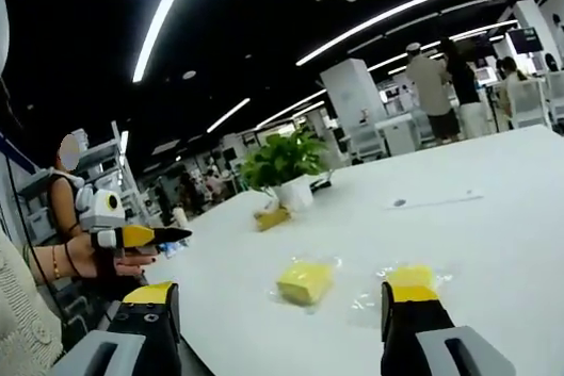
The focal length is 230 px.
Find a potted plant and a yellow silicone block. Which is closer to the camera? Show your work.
Potted plant: pixel (279, 168), depth ≈ 79.0 cm
Yellow silicone block: pixel (305, 281), depth ≈ 37.1 cm
Depths: 37.1 < 79.0
Closer: yellow silicone block
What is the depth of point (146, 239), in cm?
24.4
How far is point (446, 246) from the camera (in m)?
0.320
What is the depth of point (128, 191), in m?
1.896
